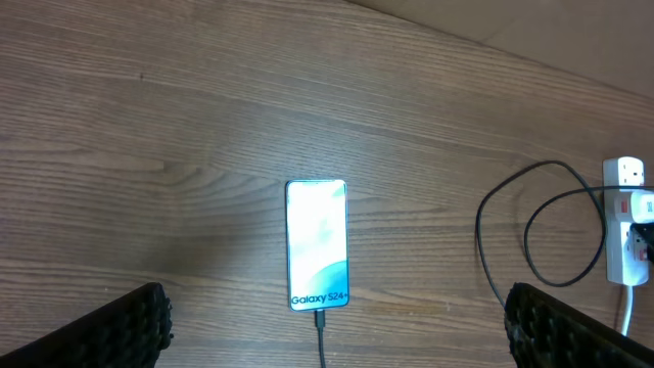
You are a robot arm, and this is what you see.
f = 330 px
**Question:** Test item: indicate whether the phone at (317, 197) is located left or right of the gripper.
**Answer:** left

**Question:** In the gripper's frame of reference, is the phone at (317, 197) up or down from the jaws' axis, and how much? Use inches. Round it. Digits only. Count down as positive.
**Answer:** 5

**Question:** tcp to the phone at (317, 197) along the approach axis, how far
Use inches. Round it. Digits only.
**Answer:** 11

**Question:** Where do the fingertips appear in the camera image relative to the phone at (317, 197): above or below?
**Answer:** below

